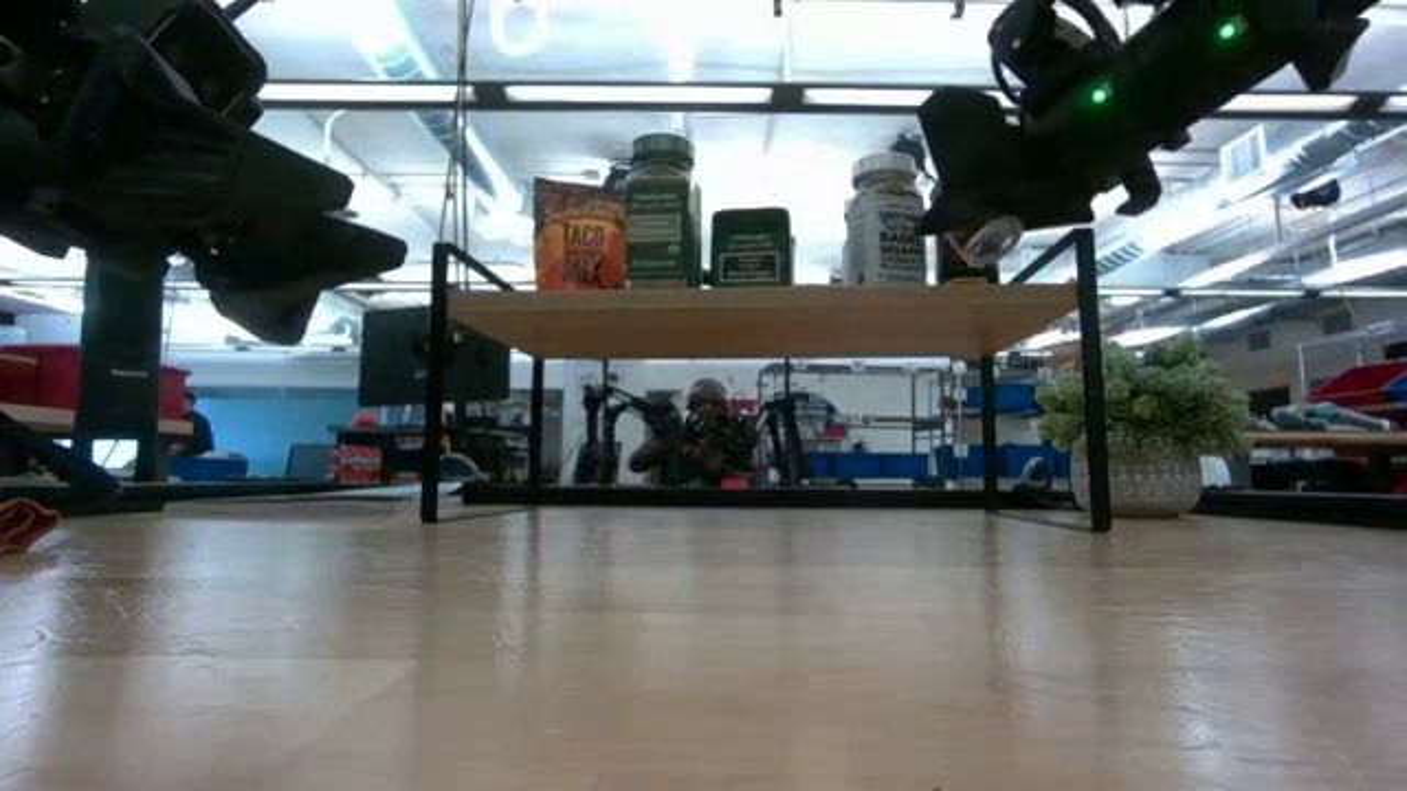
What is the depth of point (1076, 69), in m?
0.39
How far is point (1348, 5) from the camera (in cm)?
34.1
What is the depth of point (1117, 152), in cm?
38.3
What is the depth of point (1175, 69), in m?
0.34
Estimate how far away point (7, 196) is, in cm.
25.3
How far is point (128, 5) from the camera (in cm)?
26.8
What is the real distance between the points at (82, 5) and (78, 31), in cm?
6.4
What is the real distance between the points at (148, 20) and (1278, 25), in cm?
46.1
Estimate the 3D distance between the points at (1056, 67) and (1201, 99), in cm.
7.5
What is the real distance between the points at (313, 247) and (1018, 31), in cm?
37.6
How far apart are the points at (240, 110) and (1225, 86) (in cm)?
45.7
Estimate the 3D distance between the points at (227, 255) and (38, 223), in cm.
5.9
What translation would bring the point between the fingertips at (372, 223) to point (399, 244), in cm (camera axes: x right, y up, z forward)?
0.1, -0.4, 2.1
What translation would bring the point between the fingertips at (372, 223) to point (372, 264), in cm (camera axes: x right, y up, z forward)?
-0.9, -1.2, 1.9
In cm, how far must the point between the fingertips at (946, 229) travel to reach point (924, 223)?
2.4
